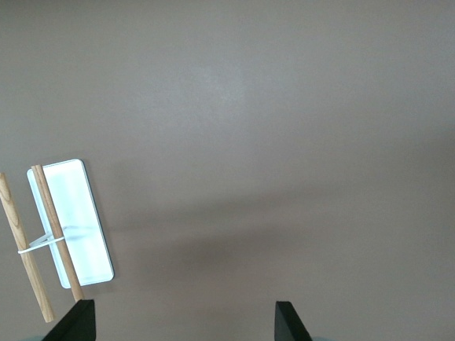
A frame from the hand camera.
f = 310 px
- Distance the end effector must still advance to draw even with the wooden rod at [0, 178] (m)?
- About 0.272 m.
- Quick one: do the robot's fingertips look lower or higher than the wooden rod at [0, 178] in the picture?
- Lower.
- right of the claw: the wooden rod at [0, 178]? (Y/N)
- N.
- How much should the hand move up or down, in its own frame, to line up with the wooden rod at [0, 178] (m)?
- 0.057 m up.
